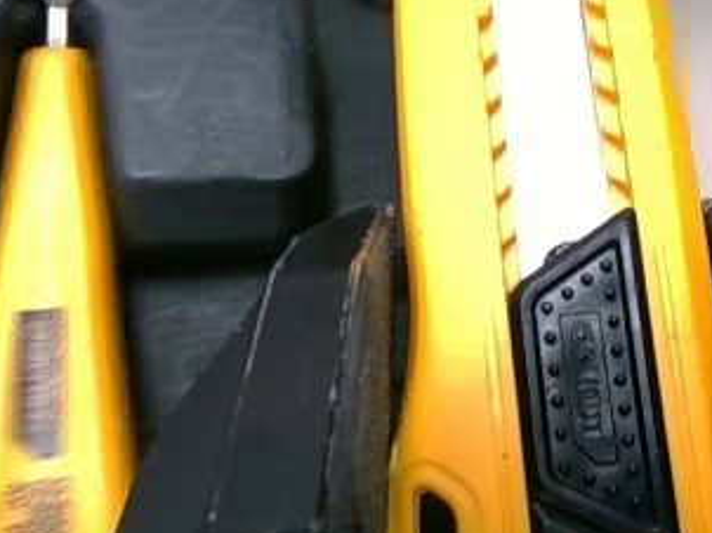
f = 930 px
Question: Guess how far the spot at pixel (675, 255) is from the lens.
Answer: Roughly 3.5 inches

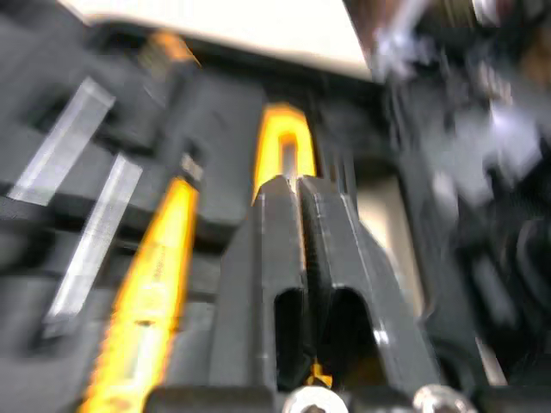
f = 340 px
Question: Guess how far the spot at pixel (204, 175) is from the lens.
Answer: Roughly 6.1 inches

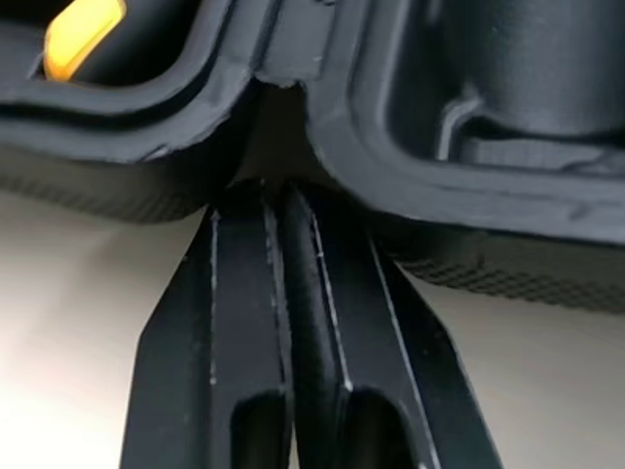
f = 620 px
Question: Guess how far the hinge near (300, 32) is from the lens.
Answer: Roughly 2.9 inches

